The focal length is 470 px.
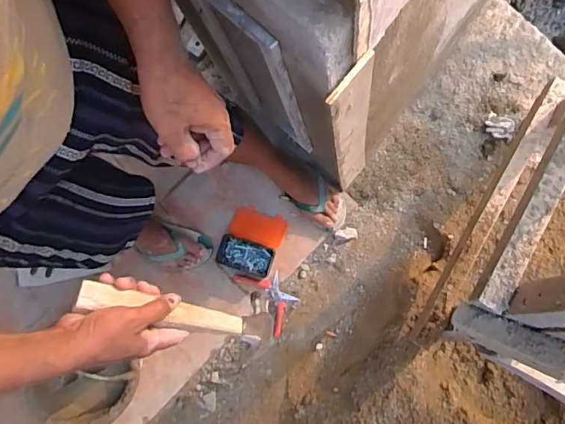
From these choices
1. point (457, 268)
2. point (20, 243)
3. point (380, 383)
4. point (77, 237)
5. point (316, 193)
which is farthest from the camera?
point (316, 193)

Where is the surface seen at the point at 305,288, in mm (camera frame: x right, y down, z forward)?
(67, 207, 1290)

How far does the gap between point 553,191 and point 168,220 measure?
964mm

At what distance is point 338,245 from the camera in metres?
1.27

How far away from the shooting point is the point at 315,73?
59.9 centimetres

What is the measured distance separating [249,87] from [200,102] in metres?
0.62

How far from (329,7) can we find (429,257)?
2.861ft

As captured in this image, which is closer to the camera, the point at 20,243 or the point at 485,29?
the point at 20,243

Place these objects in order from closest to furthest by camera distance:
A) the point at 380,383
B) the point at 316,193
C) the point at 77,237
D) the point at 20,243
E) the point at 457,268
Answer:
the point at 20,243
the point at 77,237
the point at 457,268
the point at 380,383
the point at 316,193

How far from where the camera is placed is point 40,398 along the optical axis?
1.19 meters

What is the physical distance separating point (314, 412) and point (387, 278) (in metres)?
0.37

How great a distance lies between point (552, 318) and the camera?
554 millimetres

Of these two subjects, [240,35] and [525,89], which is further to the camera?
[525,89]

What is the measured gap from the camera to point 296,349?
125.4 centimetres

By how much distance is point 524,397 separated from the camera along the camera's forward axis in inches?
38.38

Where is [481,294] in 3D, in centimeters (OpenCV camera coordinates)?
(28.1, 11.7, 64.1)

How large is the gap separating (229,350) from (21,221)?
0.78 m

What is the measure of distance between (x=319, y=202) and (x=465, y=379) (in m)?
0.55

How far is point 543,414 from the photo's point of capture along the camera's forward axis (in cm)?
93.4

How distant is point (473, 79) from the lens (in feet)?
4.26

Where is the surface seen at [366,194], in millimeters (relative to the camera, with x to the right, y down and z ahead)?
(238, -49, 1294)

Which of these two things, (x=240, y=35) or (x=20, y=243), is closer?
(x=20, y=243)

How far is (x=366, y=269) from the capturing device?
1.23m
